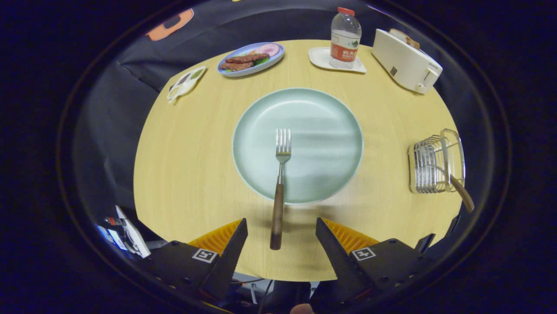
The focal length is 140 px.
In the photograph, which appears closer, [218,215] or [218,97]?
[218,215]

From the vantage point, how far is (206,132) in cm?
27.0

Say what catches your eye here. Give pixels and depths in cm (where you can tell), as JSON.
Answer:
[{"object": "small white dish", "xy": [186, 83], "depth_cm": 34.0}, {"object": "wooden handle", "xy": [462, 192]}, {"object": "fork", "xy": [279, 192], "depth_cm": 17.8}, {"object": "white toaster", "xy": [404, 61]}, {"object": "water bottle", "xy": [345, 37]}, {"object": "white tray", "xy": [320, 59], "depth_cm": 27.2}]

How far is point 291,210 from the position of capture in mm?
200

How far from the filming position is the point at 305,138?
0.221m

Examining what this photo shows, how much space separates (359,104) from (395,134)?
9.7cm

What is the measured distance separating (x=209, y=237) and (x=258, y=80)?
0.357m

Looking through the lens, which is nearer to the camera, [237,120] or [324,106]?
[324,106]

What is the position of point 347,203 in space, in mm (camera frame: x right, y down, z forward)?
(97, 75, 186)

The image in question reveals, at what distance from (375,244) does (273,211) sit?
126mm

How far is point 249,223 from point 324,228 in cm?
13.9

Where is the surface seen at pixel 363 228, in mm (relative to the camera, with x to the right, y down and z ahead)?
(127, 125, 167)

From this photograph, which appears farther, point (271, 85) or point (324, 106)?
point (271, 85)

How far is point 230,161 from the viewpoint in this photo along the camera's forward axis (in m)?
0.240

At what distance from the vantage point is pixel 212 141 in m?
0.259

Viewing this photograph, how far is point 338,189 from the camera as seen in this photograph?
176 millimetres

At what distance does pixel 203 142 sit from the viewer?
0.264 metres

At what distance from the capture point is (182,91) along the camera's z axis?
1.080ft
